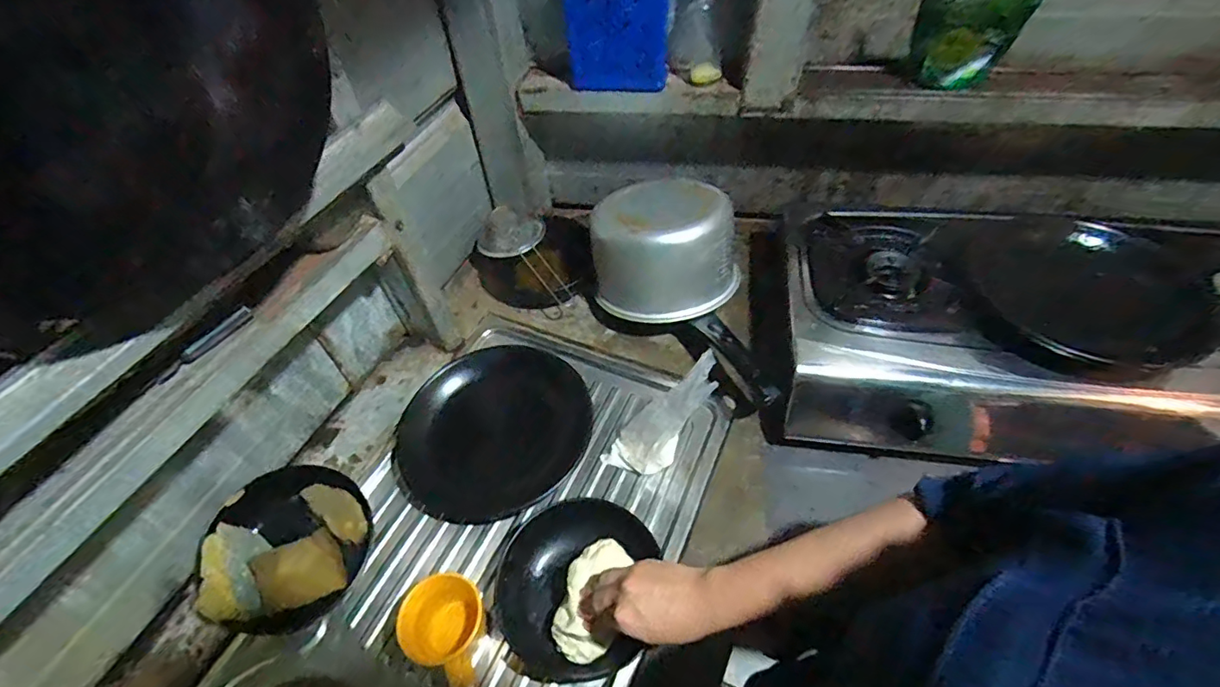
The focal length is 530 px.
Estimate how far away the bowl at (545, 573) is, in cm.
56.8
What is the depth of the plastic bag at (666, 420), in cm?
64.8
